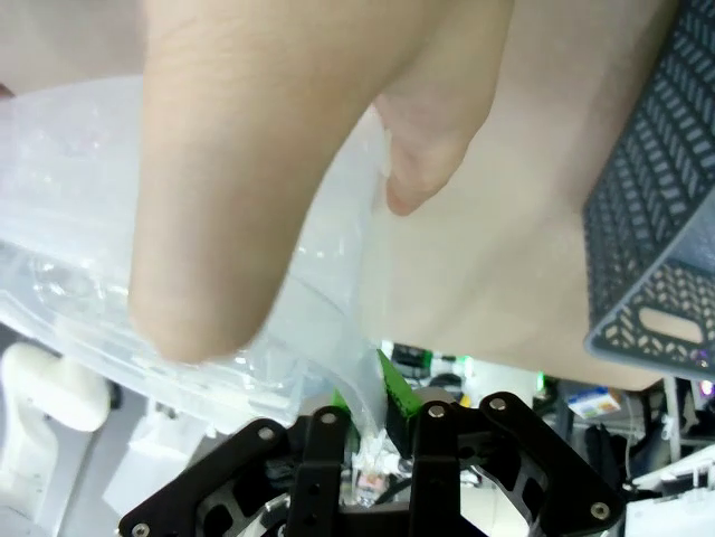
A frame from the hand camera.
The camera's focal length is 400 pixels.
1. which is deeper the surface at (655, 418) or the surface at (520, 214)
the surface at (655, 418)
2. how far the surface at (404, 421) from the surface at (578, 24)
about 246 mm
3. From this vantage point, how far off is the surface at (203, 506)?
about 79 mm
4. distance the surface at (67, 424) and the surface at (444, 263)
about 733 mm
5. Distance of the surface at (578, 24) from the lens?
about 191 mm
